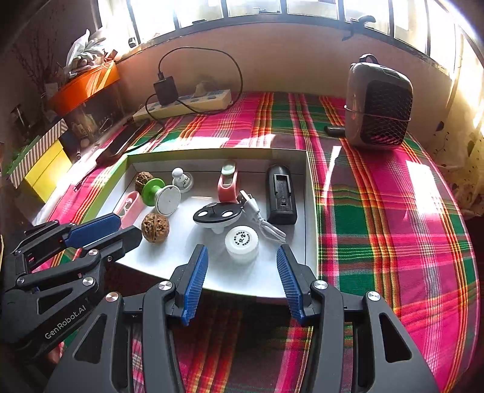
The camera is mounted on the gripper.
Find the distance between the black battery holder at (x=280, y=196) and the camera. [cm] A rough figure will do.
About 17 cm.
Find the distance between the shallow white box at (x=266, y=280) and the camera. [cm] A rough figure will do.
About 14 cm.
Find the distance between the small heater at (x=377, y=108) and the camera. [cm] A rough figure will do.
About 17 cm.
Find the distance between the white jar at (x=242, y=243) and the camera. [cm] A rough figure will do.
About 14 cm.
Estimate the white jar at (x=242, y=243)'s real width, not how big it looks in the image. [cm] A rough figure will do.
About 3 cm.
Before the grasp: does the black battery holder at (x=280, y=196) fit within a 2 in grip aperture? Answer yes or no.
Yes.
